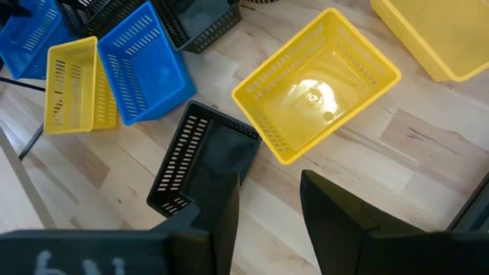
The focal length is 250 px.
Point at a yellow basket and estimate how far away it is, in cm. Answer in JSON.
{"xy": [328, 73], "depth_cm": 32.5}
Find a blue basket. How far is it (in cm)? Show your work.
Position in the image: (151, 84)
Edges: (124, 19), (163, 114)
Size in the image = √((163 − 124)² + (114 − 19)²) = 103 px
True size ≈ 16.6 cm
Depth = focal length × true size / size in the image = 250 × 16.6 / 103 = 40.3 cm
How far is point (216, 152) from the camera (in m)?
0.368
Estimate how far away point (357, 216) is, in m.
0.065
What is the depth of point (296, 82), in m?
0.338
